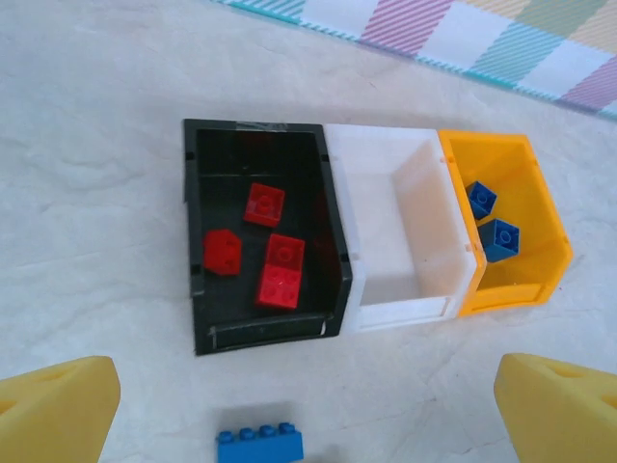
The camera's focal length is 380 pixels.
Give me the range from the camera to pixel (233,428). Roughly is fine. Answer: approximately 30 cm
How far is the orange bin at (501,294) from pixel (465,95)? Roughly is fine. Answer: approximately 29 cm
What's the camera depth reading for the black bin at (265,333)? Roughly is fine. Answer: approximately 30 cm
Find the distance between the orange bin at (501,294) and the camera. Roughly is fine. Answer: approximately 37 cm
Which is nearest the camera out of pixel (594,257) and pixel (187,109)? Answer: pixel (187,109)
